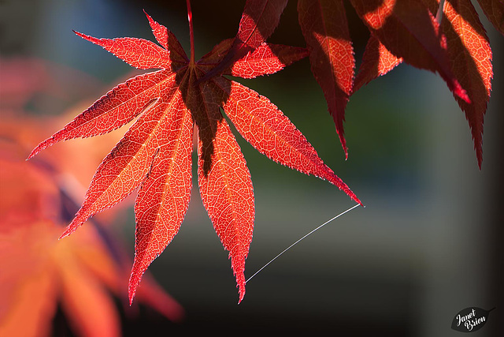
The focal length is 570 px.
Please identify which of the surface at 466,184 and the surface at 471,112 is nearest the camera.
the surface at 471,112
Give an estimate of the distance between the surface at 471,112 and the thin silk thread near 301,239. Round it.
approx. 0.07 m
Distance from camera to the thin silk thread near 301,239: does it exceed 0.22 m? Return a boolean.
false
